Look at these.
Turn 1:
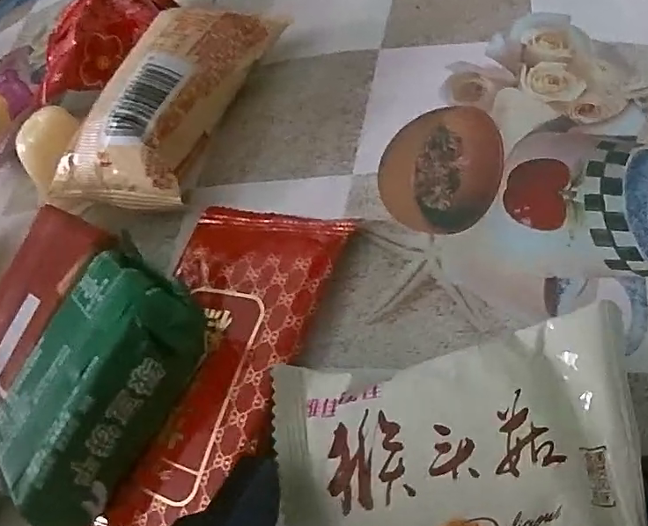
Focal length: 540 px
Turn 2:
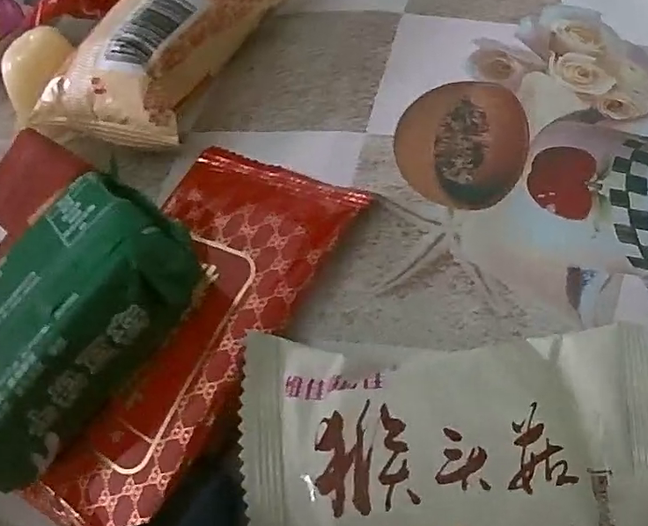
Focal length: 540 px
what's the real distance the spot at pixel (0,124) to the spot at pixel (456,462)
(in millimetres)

Going straight from the spot at pixel (0,124) to the spot at pixel (456,462) covers 229 millimetres.

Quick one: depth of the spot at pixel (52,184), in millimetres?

The distance between the lens and the spot at pixel (52,184) is 142 millimetres.

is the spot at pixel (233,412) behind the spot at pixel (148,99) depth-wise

no

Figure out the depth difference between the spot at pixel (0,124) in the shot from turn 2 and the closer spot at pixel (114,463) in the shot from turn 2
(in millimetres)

From the camera, the spot at pixel (0,124) in the shot from turn 2 is more distant than the spot at pixel (114,463) in the shot from turn 2 by 96 millimetres.

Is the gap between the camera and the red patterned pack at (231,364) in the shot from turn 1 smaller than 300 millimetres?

yes

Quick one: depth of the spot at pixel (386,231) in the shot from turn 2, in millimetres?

The spot at pixel (386,231) in the shot from turn 2 sits 140 millimetres from the camera.

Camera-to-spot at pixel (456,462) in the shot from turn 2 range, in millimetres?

Relative to the camera, the spot at pixel (456,462) in the shot from turn 2 sits at a depth of 88 millimetres.

